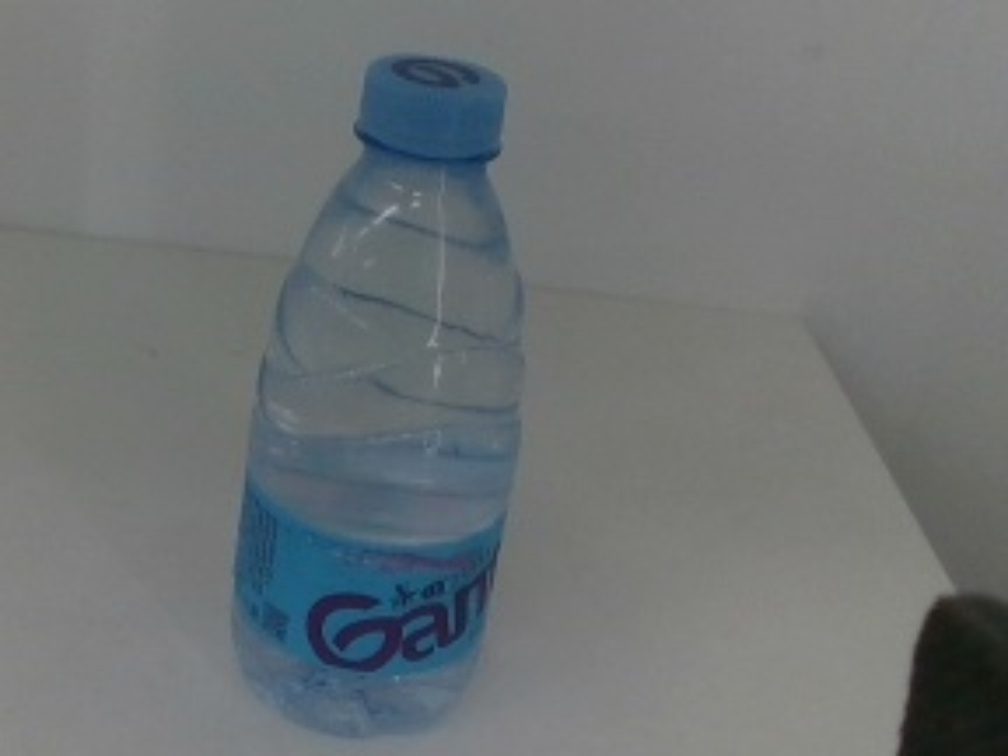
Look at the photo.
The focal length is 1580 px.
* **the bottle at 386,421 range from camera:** 35.3 cm
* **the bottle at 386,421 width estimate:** 6.2 cm
